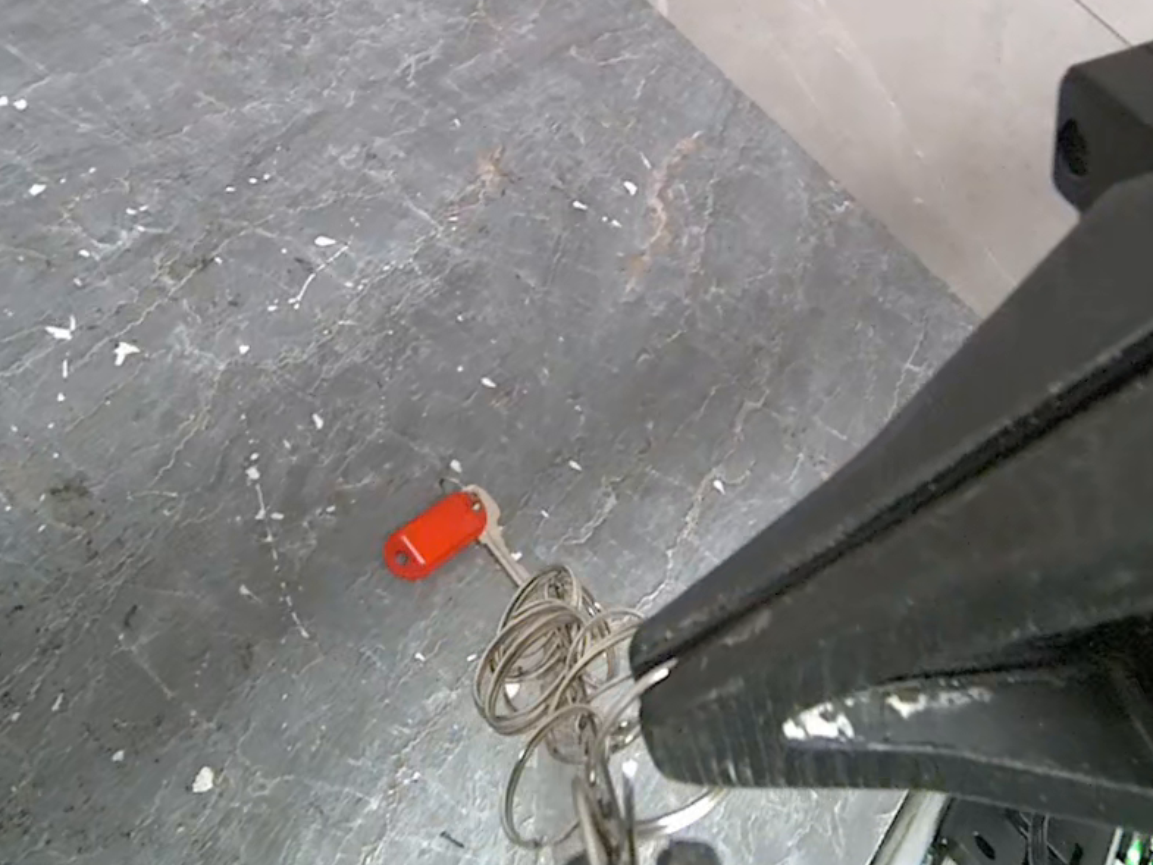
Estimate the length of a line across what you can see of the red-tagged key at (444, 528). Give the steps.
True size ≈ 4.6 cm
Edge pixels: (389, 569), (481, 503)
Size in pixels = √((481 − 389)² + (569 − 503)²) = 113 px
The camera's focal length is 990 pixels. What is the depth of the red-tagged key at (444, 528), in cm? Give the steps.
Distance from the camera = focal length × true size / size in pixels = 990 × 4.6 / 113 = 40.3 cm
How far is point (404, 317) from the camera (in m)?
0.48
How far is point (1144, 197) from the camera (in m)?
0.11
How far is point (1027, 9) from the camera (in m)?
0.68
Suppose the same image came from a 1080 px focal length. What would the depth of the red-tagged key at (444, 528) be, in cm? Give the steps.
Distance from the camera = focal length × true size / size in pixels = 1080 × 4.6 / 113 = 44.0 cm
